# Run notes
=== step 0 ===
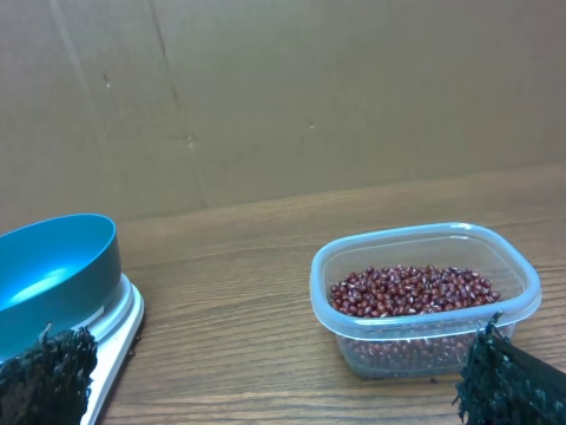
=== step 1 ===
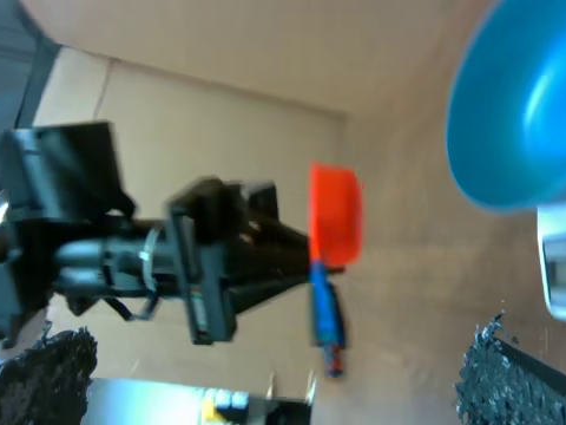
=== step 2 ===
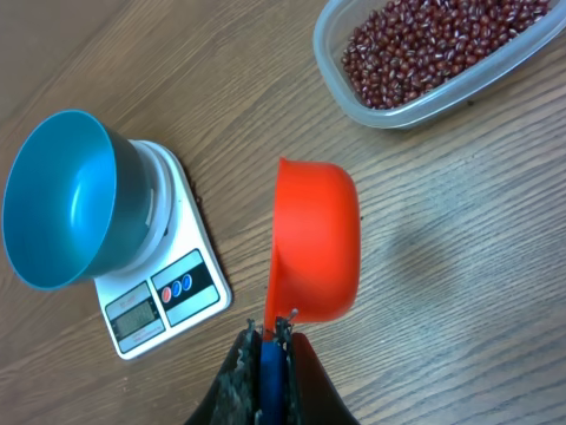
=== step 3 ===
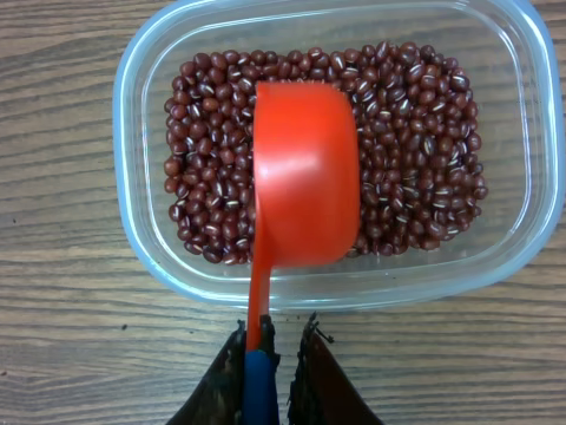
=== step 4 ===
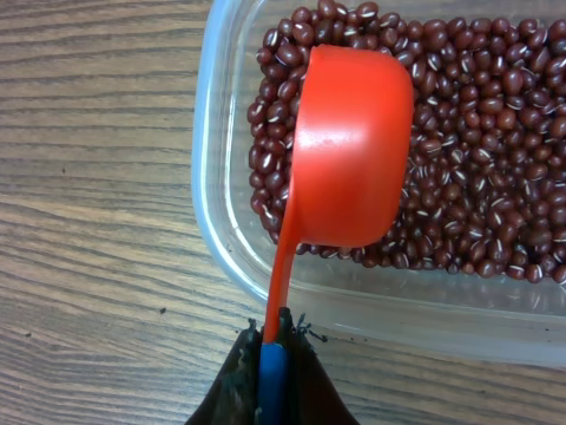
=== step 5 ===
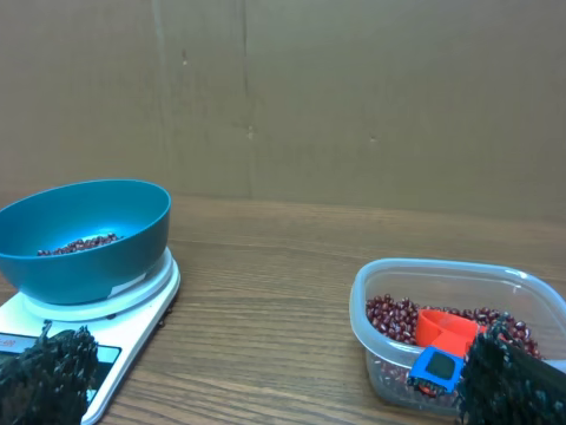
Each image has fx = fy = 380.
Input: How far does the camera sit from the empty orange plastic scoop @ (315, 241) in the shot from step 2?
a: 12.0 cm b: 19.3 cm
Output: a: 12.0 cm
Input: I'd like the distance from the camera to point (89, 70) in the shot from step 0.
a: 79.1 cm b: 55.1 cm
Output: b: 55.1 cm
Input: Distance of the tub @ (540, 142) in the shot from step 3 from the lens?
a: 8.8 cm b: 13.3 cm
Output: b: 13.3 cm
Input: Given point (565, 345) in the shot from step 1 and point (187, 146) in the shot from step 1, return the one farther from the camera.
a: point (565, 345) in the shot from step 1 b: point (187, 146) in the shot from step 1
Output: b: point (187, 146) in the shot from step 1
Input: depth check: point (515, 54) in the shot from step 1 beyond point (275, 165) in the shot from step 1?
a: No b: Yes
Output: a: No
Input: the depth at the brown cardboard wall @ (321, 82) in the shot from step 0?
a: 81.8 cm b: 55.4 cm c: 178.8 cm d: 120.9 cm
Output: b: 55.4 cm
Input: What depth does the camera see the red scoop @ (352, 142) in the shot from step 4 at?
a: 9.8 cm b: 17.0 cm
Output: a: 9.8 cm
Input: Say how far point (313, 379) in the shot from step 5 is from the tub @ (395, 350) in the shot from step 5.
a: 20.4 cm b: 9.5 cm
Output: b: 9.5 cm
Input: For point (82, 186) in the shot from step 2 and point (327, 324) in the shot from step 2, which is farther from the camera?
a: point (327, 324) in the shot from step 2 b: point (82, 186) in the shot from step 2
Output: b: point (82, 186) in the shot from step 2
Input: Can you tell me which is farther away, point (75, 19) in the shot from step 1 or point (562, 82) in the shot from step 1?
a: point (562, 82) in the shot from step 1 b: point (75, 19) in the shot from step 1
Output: b: point (75, 19) in the shot from step 1
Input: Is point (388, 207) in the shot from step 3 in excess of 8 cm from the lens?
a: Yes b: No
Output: a: Yes
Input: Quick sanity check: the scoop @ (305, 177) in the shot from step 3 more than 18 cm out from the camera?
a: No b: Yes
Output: a: No
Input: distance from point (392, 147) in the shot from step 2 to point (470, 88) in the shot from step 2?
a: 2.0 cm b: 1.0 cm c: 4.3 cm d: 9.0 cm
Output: d: 9.0 cm
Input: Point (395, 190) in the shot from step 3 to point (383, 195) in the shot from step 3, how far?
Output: 0.5 cm
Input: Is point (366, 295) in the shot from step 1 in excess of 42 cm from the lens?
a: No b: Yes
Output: b: Yes
